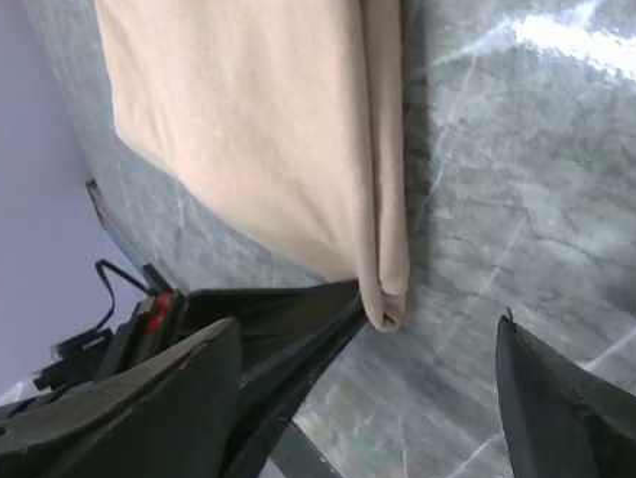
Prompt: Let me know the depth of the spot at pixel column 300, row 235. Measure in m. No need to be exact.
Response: Approximately 0.25 meters

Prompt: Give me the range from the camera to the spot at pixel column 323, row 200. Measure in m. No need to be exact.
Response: Approximately 0.22 meters

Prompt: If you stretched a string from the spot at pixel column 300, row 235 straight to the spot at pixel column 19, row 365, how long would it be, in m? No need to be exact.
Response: Approximately 0.79 meters

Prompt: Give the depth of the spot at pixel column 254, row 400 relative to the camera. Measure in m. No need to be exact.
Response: Approximately 0.23 meters

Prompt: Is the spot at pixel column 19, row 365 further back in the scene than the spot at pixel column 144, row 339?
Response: Yes

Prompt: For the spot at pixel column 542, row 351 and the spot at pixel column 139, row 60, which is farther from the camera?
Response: The spot at pixel column 139, row 60

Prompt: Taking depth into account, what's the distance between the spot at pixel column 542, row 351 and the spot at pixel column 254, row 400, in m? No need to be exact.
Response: Approximately 0.14 meters

